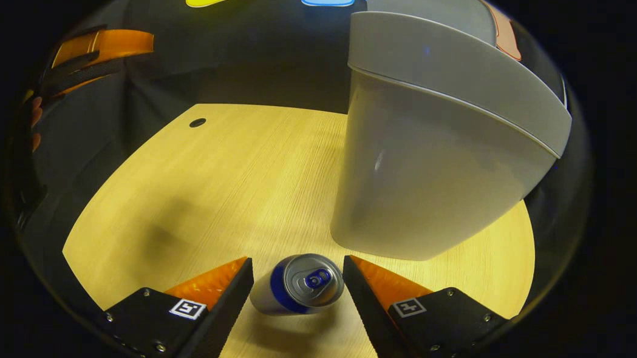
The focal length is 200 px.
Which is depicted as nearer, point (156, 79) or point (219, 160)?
point (219, 160)

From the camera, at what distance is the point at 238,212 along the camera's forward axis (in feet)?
0.790

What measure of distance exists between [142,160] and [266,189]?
29.7 centimetres

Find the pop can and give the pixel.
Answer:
[300, 283]

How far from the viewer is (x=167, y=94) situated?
1.484ft

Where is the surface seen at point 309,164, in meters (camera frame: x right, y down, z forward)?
(-0.014, -0.028, 0.323)

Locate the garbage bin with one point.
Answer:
(429, 162)

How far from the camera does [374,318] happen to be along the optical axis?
0.075 meters

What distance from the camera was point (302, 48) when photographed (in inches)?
13.33

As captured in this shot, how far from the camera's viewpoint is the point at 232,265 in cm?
11.4

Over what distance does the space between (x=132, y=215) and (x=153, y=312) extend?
0.278 m

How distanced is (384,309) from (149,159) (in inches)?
17.88

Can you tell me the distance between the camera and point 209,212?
0.769ft

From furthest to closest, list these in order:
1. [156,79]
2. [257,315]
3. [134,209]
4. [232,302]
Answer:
[156,79]
[134,209]
[257,315]
[232,302]

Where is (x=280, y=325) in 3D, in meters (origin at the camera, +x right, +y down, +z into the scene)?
(-0.033, 0.174, 0.153)

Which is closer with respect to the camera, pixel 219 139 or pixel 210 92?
pixel 219 139

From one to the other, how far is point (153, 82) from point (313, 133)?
57.3 centimetres

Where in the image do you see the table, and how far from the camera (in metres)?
(198, 198), 0.249 metres

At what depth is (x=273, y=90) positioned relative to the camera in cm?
43.2

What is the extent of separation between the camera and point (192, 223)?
8.55 inches
